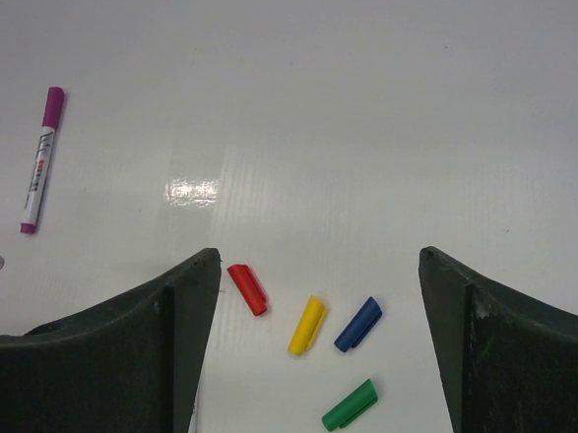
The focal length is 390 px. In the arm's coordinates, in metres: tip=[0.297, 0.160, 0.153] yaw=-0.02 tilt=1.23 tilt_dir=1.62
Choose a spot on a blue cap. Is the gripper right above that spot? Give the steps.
Blue cap: at (370, 312)
Where the gripper would land: (352, 297)
Offset right in the image ≈ 0.013 m
Offset up in the image ≈ -0.012 m
Image right, in the arm's axes = (cos(yaw), sin(yaw)) = (cos(-0.02), sin(-0.02)) = (1.000, -0.020)
Image up, in the arm's axes = (-sin(yaw), cos(yaw)) = (0.020, 1.000)
Move = offset right × image right + offset up × image up = 0.013 × (1.000, -0.020) + (-0.012) × (0.020, 1.000) = (0.013, -0.012) m
Target = tip + move = (0.297, 0.160) + (0.013, -0.012) = (0.310, 0.148) m
Distance to move = √(0.013² + (-0.012)²) = 0.018 m
Lined up (within 0.02 m)? 0.018 < 0.02, so yes
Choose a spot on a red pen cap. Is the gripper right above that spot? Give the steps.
Red pen cap: at (241, 274)
Where the gripper would land: (352, 297)
Offset right in the image ≈ -0.080 m
Offset up in the image ≈ 0.017 m
Image right, in the arm's axes = (cos(yaw), sin(yaw)) = (cos(-0.02), sin(-0.02)) = (1.000, -0.020)
Image up, in the arm's axes = (-sin(yaw), cos(yaw)) = (0.020, 1.000)
Move = offset right × image right + offset up × image up = -0.080 × (1.000, -0.020) + 0.017 × (0.020, 1.000) = (-0.080, 0.019) m
Target = tip + move = (0.297, 0.160) + (-0.080, 0.019) = (0.217, 0.179) m
Distance to move = √((-0.080)² + 0.019²) = 0.082 m
Lined up (within 0.02 m)? 0.082 ≥ 0.02, so no
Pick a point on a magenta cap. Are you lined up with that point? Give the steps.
Magenta cap: at (55, 93)
Where the gripper would land: (352, 297)
Offset right in the image ≈ -0.273 m
Offset up in the image ≈ 0.191 m
Image right, in the arm's axes = (cos(yaw), sin(yaw)) = (cos(-0.02), sin(-0.02)) = (1.000, -0.020)
Image up, in the arm's axes = (-sin(yaw), cos(yaw)) = (0.020, 1.000)
Move = offset right × image right + offset up × image up = -0.273 × (1.000, -0.020) + 0.191 × (0.020, 1.000) = (-0.269, 0.196) m
Target = tip + move = (0.297, 0.160) + (-0.269, 0.196) = (0.028, 0.356) m
Distance to move = √((-0.269)² + 0.196²) = 0.333 m
Lined up (within 0.02 m)? 0.333 ≥ 0.02, so no
